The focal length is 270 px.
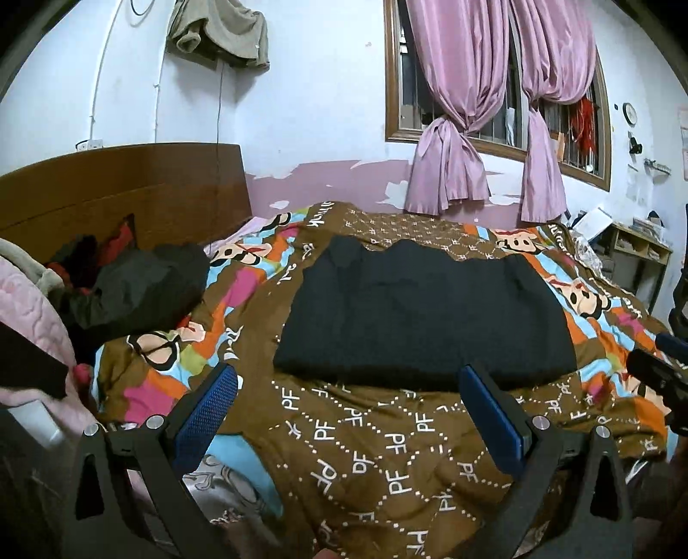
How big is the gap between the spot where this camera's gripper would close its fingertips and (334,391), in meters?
0.279

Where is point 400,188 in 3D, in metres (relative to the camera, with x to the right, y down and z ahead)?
(0.322, -0.582, 1.426)

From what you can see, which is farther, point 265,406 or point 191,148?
point 191,148

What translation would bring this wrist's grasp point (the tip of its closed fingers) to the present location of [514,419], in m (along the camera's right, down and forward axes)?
(0.054, 0.007, -0.066)

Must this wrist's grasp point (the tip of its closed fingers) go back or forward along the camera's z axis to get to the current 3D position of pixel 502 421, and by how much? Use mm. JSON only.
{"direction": "back", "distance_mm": 64}

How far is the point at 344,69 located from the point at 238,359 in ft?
5.138

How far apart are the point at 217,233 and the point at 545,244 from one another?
1.736 metres

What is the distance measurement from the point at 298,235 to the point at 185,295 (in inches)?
25.86

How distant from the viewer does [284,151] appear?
1387 mm

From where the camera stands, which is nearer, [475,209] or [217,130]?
[217,130]

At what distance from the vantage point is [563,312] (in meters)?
0.382

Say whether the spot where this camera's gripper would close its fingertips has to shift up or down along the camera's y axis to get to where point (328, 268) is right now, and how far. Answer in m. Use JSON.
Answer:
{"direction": "up", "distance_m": 0.069}

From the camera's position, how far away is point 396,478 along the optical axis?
0.246 m

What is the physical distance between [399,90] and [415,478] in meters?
1.653

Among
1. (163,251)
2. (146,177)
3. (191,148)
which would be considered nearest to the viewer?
(163,251)

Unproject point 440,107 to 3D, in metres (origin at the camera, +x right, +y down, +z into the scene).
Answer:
(0.554, -1.056, 1.198)

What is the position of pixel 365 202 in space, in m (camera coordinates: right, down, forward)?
(0.120, -0.504, 1.488)

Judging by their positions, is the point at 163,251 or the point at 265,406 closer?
the point at 265,406

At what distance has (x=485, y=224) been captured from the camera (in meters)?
1.438

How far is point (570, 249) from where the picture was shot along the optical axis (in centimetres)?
105.6

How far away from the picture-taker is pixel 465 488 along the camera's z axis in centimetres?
22.3

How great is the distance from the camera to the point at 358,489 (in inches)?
8.76

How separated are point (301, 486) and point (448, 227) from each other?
124.1cm

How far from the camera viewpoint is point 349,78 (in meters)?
1.152

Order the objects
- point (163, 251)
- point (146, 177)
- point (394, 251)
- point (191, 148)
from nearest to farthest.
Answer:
point (394, 251)
point (163, 251)
point (146, 177)
point (191, 148)

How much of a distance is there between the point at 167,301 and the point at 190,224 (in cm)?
65.8

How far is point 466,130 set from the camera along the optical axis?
4.001ft
